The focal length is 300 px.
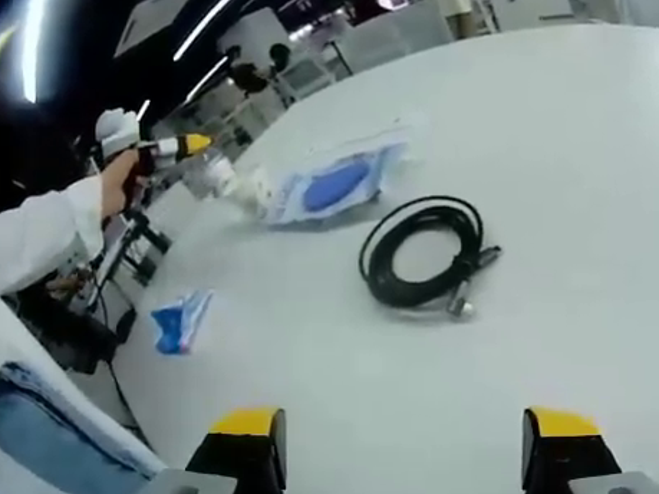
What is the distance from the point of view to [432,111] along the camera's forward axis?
17.20 inches

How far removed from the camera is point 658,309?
3.92 inches

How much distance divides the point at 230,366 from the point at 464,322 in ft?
0.829

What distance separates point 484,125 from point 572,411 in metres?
0.343

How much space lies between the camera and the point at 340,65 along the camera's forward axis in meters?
3.174

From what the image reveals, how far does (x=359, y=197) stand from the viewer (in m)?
0.334

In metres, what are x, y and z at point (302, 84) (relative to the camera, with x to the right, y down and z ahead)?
(-0.357, -1.667, 2.814)

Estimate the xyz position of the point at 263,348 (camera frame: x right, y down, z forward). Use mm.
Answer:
(-71, 101, 296)

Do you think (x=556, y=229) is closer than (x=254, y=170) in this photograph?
Yes

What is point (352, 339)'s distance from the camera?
0.236 metres

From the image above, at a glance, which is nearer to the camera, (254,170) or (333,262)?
(333,262)

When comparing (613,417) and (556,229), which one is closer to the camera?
(613,417)

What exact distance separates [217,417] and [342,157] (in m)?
0.415

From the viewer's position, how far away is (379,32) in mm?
998

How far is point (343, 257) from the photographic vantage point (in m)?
0.310

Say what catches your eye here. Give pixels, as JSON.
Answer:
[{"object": "floppy coiled cable", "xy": [421, 253]}]

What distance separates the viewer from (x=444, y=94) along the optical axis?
46.5 centimetres

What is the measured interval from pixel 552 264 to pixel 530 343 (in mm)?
63
